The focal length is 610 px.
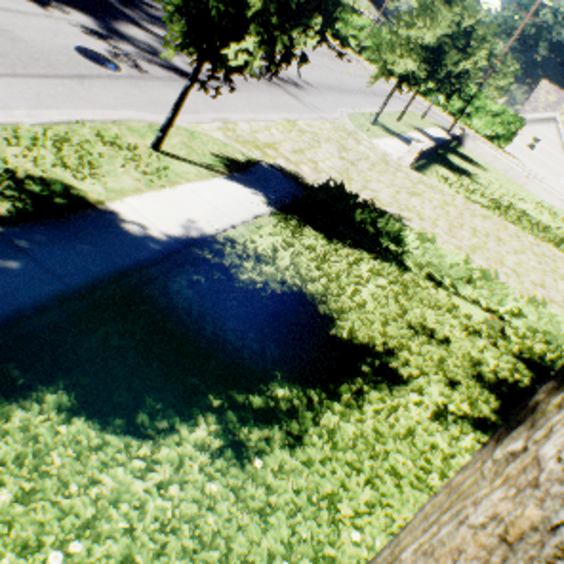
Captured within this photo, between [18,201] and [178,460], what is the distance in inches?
152

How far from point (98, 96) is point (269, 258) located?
5152mm

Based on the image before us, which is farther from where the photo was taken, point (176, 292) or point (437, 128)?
point (437, 128)

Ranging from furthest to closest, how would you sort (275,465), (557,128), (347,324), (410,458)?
1. (557,128)
2. (347,324)
3. (410,458)
4. (275,465)

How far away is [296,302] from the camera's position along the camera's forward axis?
8745 mm

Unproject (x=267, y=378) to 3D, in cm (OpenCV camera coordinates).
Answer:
(-14, 100, 687)

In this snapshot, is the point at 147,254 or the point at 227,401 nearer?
the point at 227,401

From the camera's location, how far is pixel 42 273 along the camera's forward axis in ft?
21.4

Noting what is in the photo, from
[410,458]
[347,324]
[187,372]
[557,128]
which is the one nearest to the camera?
[187,372]

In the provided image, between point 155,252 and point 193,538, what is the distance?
4084 mm

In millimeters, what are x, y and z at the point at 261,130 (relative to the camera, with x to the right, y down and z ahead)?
(-513, -4067, 15811)

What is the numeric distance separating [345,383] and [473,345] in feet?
10.7

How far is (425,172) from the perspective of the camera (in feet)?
78.1

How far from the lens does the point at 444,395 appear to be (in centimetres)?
820

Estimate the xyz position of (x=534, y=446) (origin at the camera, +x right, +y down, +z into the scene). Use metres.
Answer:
(1.12, 0.71, 2.76)

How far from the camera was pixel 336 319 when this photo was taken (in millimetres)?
8857

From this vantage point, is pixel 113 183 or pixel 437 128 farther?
pixel 437 128

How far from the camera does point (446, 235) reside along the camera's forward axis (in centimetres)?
1601

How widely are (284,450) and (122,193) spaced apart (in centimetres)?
461

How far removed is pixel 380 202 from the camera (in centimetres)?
1585

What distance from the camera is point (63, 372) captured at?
5671 mm

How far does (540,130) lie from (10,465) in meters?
64.9

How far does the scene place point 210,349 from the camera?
693 cm
